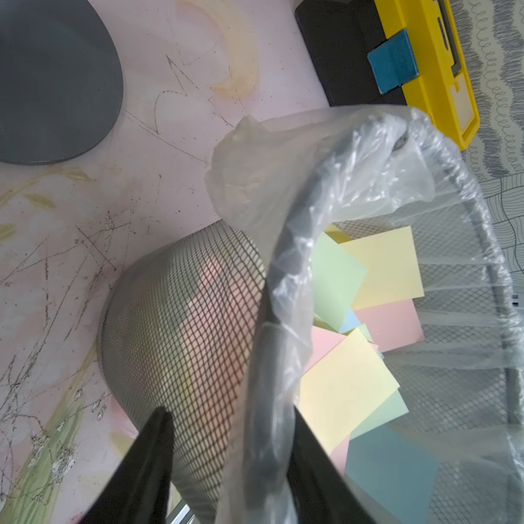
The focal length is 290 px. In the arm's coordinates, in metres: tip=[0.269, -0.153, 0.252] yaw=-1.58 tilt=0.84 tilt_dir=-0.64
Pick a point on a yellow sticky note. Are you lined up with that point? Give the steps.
Yellow sticky note: pixel (385, 252)
Going straight down, the gripper lands at: (141, 375)
Gap right in the image ~ 0.156 m
Gap up in the image ~ 0.073 m
Image right, in the arm's axes = (cos(yaw), sin(yaw)) = (cos(-1.58), sin(-1.58)) = (-0.009, -1.000)
Image up, in the arm's axes = (-sin(yaw), cos(yaw)) = (1.000, -0.009)
Move = gap right * image right + gap up * image up = 0.156 * (-0.009, -1.000) + 0.073 * (1.000, -0.009) = (0.072, -0.157) m
Target = tip + move = (0.269, -0.153) + (0.072, -0.157) = (0.341, -0.310) m
Distance to move = sqrt(0.072**2 + (-0.157)**2) = 0.173 m
Lined up (within 0.02 m)? 0.173 >= 0.02, so no
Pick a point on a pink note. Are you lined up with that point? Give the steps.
Pink note: pixel (391, 321)
Going straight down, the gripper lands at: (141, 375)
Gap right in the image ~ 0.181 m
Gap up in the image ~ 0.027 m
Image right, in the arm's axes = (cos(yaw), sin(yaw)) = (cos(-1.58), sin(-1.58)) = (-0.009, -1.000)
Image up, in the arm's axes = (-sin(yaw), cos(yaw)) = (1.000, -0.009)
Move = gap right * image right + gap up * image up = 0.181 * (-0.009, -1.000) + 0.027 * (1.000, -0.009) = (0.025, -0.181) m
Target = tip + move = (0.269, -0.153) + (0.025, -0.181) = (0.294, -0.334) m
Distance to move = sqrt(0.025**2 + (-0.181)**2) = 0.183 m
Lined up (within 0.02 m)? 0.183 >= 0.02, so no
